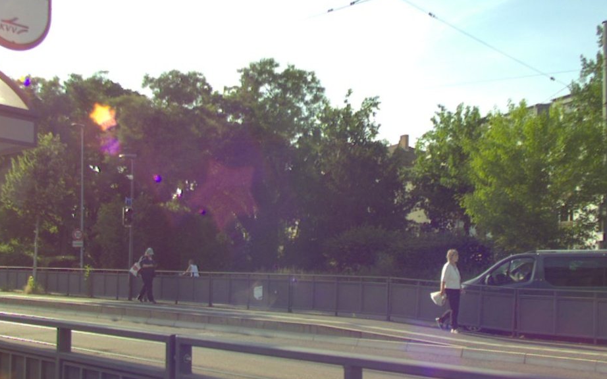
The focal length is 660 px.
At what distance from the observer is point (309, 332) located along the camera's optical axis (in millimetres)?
12795

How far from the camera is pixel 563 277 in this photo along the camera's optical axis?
14.6 metres

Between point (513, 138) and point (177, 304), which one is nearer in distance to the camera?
point (177, 304)

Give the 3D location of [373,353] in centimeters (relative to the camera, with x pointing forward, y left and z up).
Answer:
(1144, -121, -278)

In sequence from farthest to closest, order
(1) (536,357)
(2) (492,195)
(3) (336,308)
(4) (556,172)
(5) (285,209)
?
(5) (285,209), (2) (492,195), (4) (556,172), (3) (336,308), (1) (536,357)

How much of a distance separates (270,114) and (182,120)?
4520mm

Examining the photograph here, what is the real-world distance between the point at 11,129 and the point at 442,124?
30.3 meters

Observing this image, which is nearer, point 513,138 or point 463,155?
point 513,138

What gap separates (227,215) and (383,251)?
26.1 ft

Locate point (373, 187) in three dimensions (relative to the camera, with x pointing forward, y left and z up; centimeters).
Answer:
(3506, -362, 4)

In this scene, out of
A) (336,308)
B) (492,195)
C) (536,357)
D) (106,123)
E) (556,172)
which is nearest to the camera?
(536,357)

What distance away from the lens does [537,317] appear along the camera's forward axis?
13.1 meters

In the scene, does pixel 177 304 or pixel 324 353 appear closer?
pixel 324 353

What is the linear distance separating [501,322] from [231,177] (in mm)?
20035

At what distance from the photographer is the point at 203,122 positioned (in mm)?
31027

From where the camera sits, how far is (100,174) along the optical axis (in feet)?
168

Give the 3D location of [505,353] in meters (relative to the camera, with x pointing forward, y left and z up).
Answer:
(10.48, -3.15, -2.52)

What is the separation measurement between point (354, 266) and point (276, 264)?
679 centimetres

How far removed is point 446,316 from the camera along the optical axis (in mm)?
13549

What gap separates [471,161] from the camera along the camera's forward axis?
106 feet

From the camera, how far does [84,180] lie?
50.3 metres

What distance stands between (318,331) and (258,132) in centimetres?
1982

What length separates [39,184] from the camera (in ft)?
74.6
